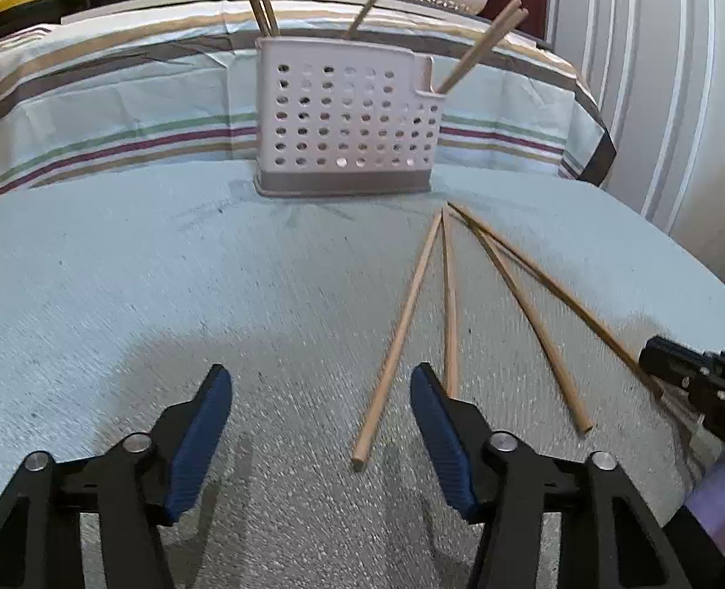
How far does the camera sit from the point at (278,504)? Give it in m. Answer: 0.111
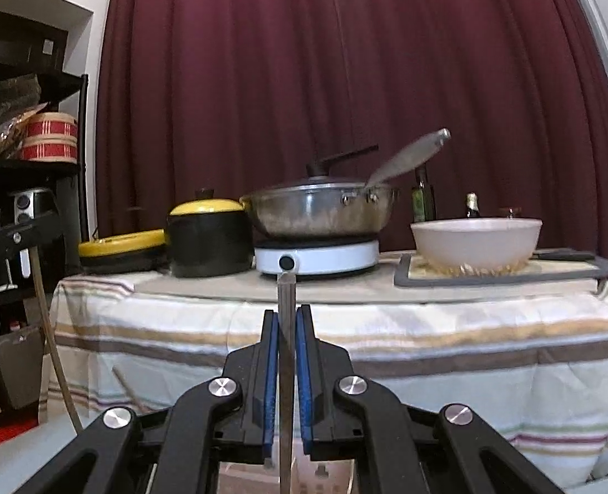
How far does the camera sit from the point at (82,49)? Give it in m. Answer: 1.011
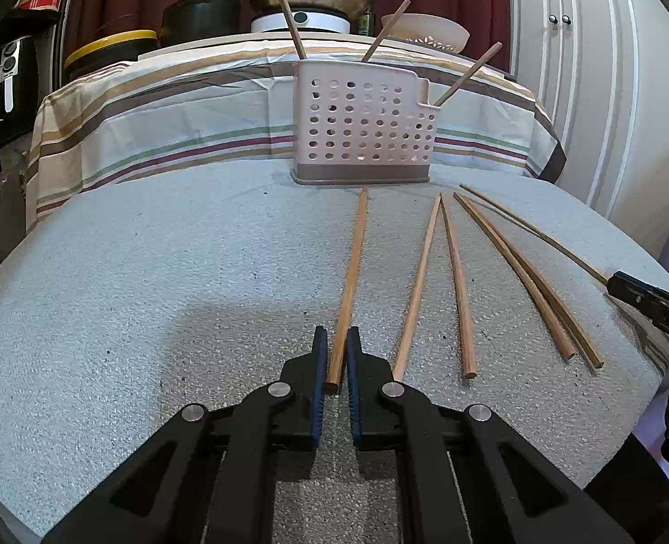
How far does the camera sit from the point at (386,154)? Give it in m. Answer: 0.313
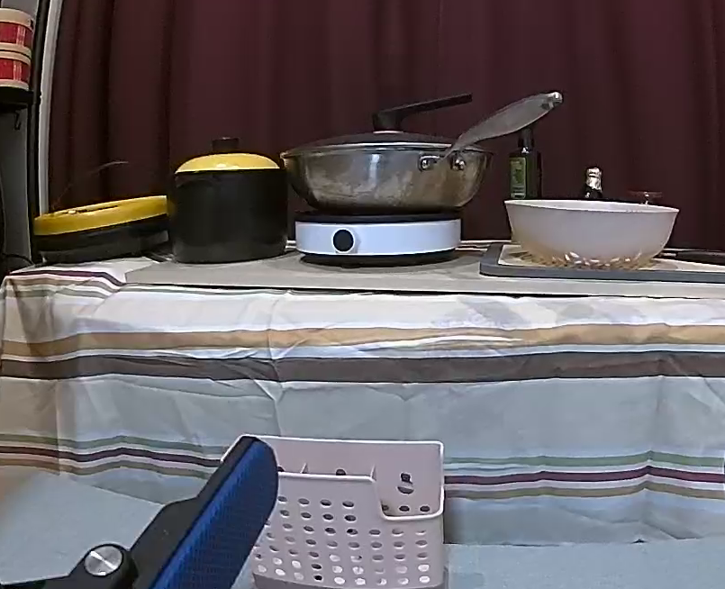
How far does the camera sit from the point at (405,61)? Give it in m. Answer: 1.088
